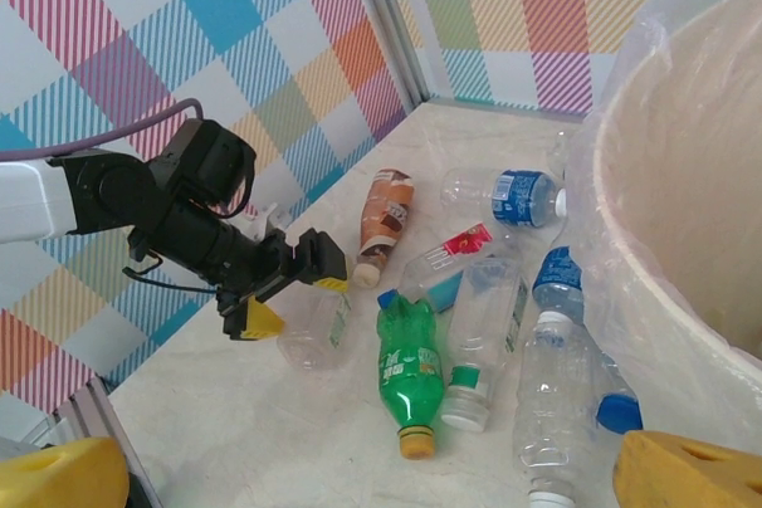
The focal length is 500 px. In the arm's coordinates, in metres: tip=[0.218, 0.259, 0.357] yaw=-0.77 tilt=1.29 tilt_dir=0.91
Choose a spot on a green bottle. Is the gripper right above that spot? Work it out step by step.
Green bottle: pixel (408, 369)
Going straight down, the gripper lands: below the picture
Gap right in the picture ≈ -0.070 m
Gap up in the picture ≈ 0.226 m
Picture right, in the arm's axes = (cos(yaw), sin(yaw)) = (cos(-0.77), sin(-0.77)) = (0.718, -0.696)
Picture up, in the arm's axes = (-sin(yaw), cos(yaw)) = (0.696, 0.718)
Move = gap right * picture right + gap up * picture up = -0.070 * (0.718, -0.696) + 0.226 * (0.696, 0.718) = (0.107, 0.211) m
Goal = tip + move = (0.218, 0.259) + (0.107, 0.211) = (0.325, 0.470) m
Distance to move = sqrt(0.107^2 + 0.211^2) = 0.237 m
Lined up (within 0.02 m)? 0.237 >= 0.02, so no
